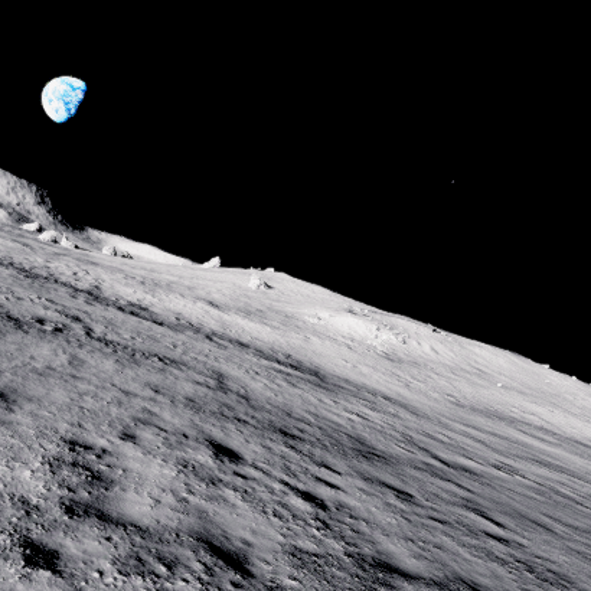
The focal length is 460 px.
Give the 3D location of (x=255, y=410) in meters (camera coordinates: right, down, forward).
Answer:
(-1.17, 3.61, 14.03)

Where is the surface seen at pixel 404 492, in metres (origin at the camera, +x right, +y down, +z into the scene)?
(2.56, 4.64, 10.10)

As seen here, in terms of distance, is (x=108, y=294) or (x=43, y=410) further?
(x=108, y=294)

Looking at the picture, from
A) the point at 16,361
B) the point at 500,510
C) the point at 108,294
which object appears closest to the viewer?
the point at 500,510

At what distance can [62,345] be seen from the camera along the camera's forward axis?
1493 centimetres

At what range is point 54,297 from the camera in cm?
2554

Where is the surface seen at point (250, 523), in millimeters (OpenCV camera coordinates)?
(-656, 3384, 6493)

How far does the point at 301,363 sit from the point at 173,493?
81.2ft

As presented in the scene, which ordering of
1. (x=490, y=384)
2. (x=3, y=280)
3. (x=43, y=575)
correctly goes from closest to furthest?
(x=43, y=575)
(x=3, y=280)
(x=490, y=384)

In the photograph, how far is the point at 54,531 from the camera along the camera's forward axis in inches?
200

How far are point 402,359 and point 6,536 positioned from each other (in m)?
46.3

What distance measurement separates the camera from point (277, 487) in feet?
26.9

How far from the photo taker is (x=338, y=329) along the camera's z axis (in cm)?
5427

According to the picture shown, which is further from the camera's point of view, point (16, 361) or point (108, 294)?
point (108, 294)

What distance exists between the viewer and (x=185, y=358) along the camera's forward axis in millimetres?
19463

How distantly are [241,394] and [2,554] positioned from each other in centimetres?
1136

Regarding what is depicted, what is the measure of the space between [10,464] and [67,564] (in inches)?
97.1

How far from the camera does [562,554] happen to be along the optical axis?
8.87m

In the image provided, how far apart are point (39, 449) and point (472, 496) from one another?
10086 mm

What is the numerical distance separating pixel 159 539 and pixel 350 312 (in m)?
56.7

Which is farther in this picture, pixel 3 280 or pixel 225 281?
pixel 225 281

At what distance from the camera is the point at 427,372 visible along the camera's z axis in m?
45.7

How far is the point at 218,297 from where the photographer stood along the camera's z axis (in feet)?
191
